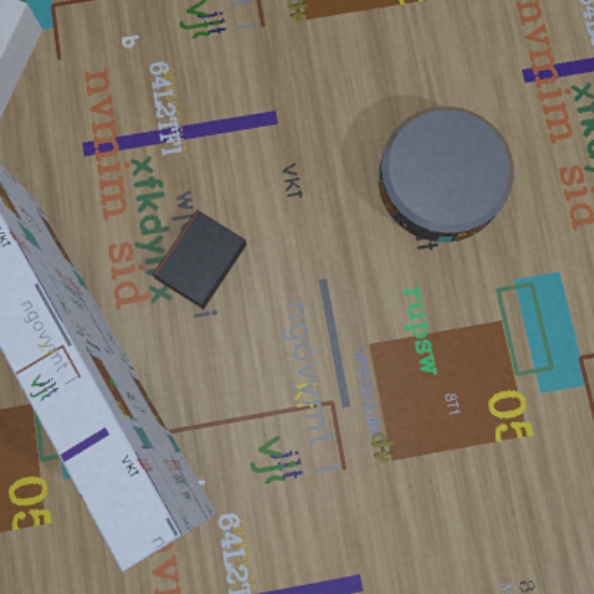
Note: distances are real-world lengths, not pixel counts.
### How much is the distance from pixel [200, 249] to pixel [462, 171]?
17.5 cm

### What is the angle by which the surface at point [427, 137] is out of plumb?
90 degrees

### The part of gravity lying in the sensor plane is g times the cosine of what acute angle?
80 degrees

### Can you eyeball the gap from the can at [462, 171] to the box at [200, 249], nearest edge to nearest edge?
9.4 cm

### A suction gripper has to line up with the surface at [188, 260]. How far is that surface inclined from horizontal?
0 degrees

